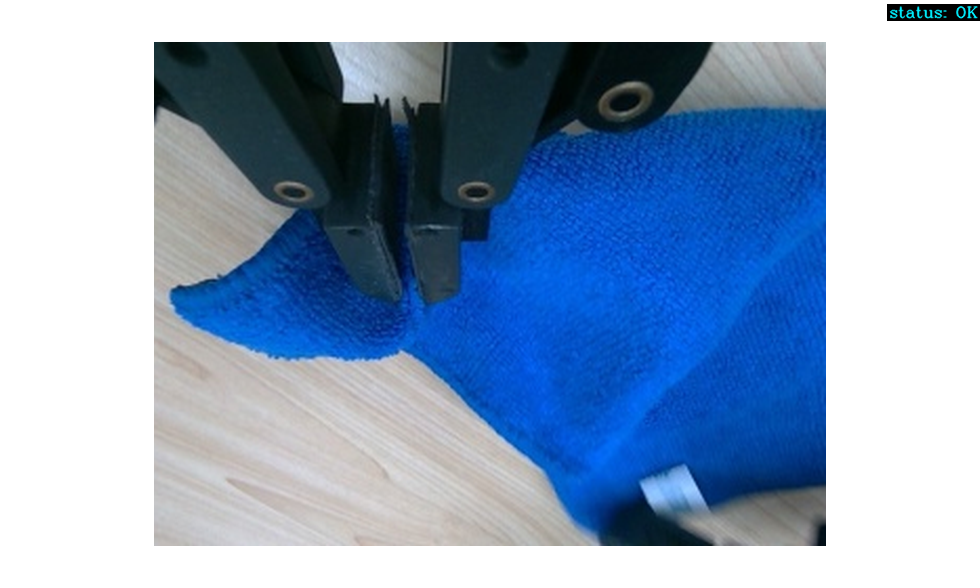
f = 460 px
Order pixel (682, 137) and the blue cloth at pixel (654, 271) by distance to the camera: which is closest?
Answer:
Between the blue cloth at pixel (654, 271) and pixel (682, 137), the nearer to the camera turns out to be pixel (682, 137).
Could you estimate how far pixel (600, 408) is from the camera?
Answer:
From the lens, pixel (600, 408) is about 17.8 cm away.
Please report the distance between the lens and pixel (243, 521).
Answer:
Pixel (243, 521) has a depth from the camera of 22.0 cm.
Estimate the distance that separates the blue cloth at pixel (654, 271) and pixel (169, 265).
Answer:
The estimated distance from pixel (169, 265) to the blue cloth at pixel (654, 271) is 16.0 cm.
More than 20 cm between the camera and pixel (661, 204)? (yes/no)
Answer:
no
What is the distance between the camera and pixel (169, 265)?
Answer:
As far as I can tell, pixel (169, 265) is 14.8 cm from the camera.
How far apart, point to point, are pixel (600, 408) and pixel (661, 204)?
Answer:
The straight-line distance between pixel (600, 408) and pixel (661, 204) is 8.5 cm.
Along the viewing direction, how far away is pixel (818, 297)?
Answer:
As far as I can tell, pixel (818, 297) is 16.2 cm from the camera.
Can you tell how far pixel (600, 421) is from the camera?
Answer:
The scene depth at pixel (600, 421) is 18.0 cm.
